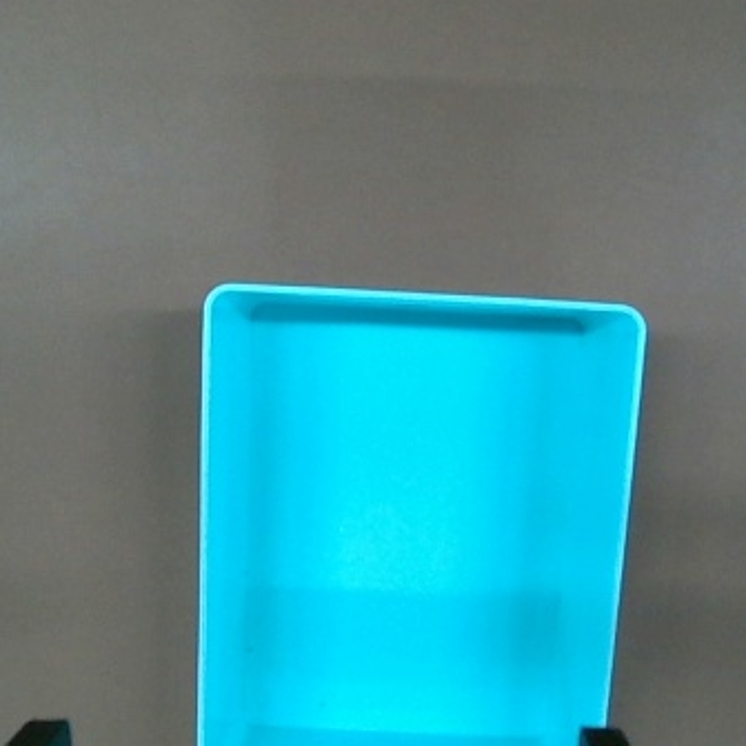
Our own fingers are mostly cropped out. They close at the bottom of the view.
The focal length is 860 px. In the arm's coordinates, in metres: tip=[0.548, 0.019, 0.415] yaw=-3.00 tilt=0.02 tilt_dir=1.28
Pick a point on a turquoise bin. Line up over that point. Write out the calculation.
Turquoise bin: pixel (416, 456)
Where the gripper would land: (372, 446)
Error right in the image ≈ 0.027 m
Error up in the image ≈ -0.007 m
Image right, in the arm's axes = (cos(yaw), sin(yaw)) = (cos(-3.00), sin(-3.00)) = (-0.990, -0.141)
Image up, in the arm's axes = (-sin(yaw), cos(yaw)) = (0.141, -0.990)
Move = error right × image right + error up × image up = 0.027 × (-0.990, -0.141) + (-0.007) × (0.141, -0.990) = (-0.028, 0.003) m
Target = tip + move = (0.548, 0.019) + (-0.028, 0.003) = (0.520, 0.022) m
Length of the move = √((-0.028)² + 0.003²) = 0.028 m
Lined up before moving (within 0.02 m)? 0.028 ≥ 0.02, so no
